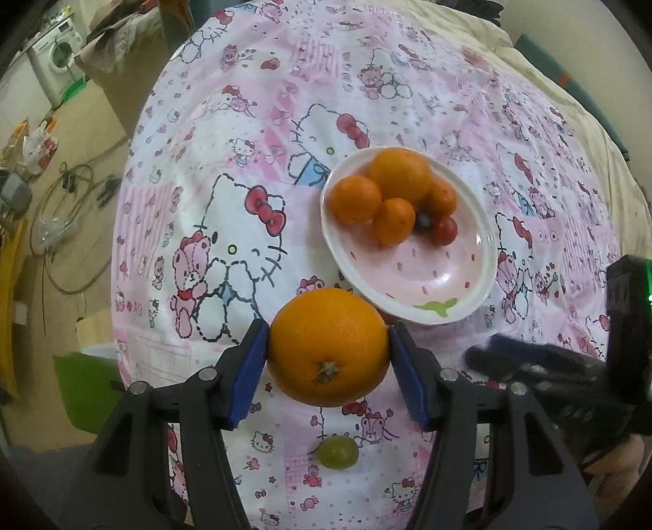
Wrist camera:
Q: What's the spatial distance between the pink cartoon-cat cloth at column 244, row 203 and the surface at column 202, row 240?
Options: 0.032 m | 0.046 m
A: 0.046 m
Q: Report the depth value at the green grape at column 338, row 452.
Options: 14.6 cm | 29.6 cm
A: 14.6 cm
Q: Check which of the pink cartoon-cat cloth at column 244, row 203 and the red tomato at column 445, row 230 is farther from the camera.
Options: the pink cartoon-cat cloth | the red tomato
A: the red tomato
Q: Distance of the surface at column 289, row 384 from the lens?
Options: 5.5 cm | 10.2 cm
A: 10.2 cm
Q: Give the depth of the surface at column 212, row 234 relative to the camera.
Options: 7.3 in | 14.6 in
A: 7.3 in
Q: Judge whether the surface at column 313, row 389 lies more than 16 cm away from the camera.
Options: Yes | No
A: No
